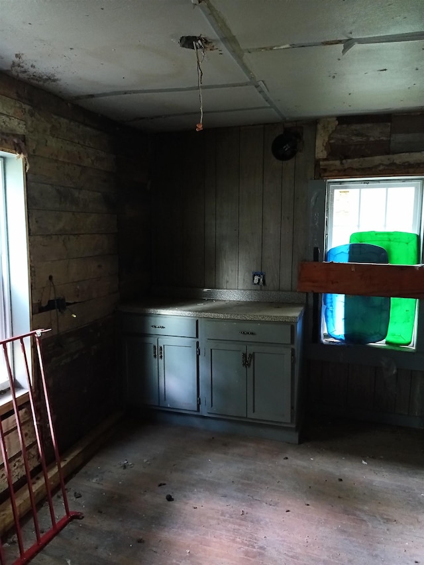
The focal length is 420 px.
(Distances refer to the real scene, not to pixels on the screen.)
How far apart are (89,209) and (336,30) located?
6.30 feet

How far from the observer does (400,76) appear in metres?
2.22

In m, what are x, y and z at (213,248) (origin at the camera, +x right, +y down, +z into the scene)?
(0.01, -0.30, 3.57)

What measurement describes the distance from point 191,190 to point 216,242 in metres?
0.50

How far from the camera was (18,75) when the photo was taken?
2.21 meters

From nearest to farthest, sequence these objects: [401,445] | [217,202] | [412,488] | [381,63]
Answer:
[381,63] < [412,488] < [401,445] < [217,202]

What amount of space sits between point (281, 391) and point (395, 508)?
95cm

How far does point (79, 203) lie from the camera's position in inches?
111

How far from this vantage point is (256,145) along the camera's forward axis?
336cm

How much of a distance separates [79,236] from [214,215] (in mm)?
1198

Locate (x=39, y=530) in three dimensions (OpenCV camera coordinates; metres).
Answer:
(-0.88, 1.26, 2.11)

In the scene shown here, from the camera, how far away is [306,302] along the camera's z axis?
11.0ft

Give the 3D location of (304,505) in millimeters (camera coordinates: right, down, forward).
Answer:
(514, 1242, 2312)

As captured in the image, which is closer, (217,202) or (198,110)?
(198,110)

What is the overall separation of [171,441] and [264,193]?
6.69ft

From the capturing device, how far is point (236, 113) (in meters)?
2.98

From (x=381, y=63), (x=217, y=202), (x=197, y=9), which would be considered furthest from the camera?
(x=217, y=202)

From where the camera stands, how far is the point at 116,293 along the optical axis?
130 inches

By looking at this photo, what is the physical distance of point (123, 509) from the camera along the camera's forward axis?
2.28m

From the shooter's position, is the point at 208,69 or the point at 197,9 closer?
the point at 197,9

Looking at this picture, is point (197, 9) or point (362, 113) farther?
point (362, 113)

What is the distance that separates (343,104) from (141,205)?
1.78 metres

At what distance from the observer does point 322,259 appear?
328cm
